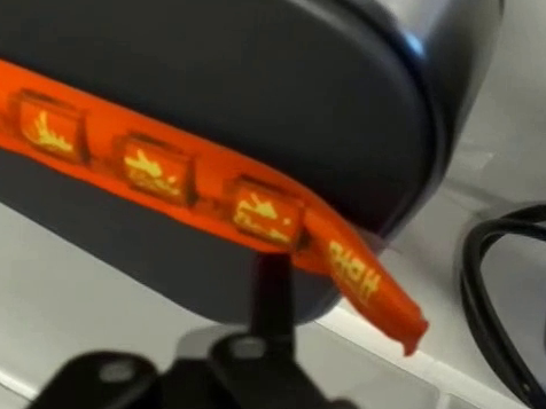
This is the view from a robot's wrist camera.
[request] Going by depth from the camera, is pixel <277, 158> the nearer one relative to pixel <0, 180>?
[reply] yes
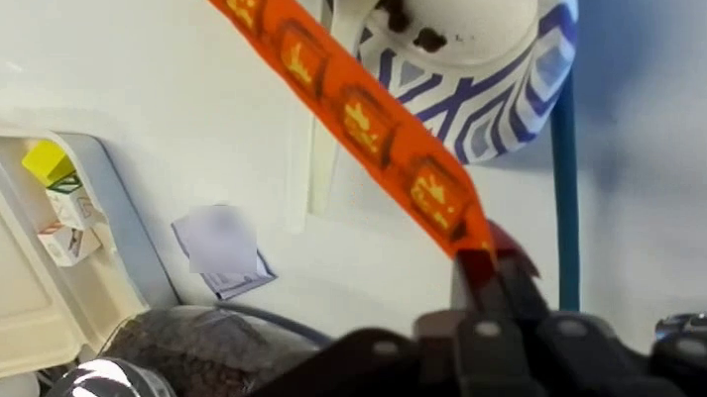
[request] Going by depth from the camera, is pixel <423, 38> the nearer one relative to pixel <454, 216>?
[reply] no
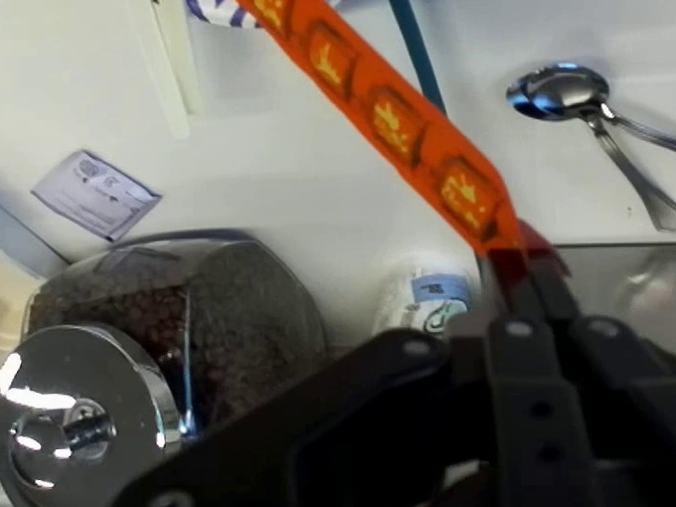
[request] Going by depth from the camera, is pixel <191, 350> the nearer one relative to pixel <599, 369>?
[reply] no
